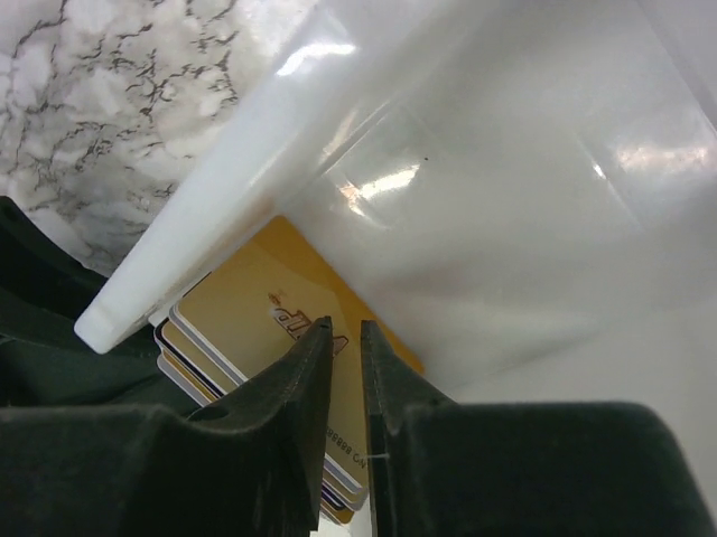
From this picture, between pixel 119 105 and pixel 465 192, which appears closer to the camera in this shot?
pixel 465 192

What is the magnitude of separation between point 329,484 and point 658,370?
0.371 ft

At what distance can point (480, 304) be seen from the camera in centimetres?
15.6

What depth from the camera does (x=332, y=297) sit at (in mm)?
165

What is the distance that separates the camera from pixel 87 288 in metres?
0.18

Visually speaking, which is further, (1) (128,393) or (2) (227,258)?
(1) (128,393)

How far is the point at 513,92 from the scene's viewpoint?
4.62 inches

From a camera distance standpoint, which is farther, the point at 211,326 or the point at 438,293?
the point at 438,293

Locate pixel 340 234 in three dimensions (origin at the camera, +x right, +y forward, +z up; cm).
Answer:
(-0.8, 16.2, 1.4)

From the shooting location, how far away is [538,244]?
5.40 inches

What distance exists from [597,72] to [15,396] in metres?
0.21

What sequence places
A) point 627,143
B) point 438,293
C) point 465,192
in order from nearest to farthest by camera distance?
point 627,143
point 465,192
point 438,293

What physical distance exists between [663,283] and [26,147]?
25.8 cm

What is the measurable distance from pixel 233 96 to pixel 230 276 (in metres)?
0.06

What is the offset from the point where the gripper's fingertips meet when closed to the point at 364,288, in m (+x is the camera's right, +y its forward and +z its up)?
(0.007, 0.022, 0.013)

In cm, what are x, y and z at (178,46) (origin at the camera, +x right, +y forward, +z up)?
(-6.1, 14.4, 7.5)

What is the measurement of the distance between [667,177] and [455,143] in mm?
57

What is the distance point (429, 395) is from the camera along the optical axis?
0.08 meters

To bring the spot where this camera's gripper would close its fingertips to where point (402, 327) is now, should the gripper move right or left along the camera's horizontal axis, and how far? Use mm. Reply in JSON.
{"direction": "right", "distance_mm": 22}

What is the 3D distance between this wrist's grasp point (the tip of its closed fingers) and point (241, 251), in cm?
4.4

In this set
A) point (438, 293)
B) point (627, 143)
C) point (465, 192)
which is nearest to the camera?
point (627, 143)

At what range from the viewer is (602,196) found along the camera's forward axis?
123 millimetres

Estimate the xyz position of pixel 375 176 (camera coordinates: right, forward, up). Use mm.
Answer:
(5, 145, 31)

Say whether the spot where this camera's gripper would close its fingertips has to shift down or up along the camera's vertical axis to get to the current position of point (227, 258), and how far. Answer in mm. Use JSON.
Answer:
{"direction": "up", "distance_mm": 24}

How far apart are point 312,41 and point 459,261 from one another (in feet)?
0.27

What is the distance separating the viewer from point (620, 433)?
0.03m

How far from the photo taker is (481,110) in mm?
123
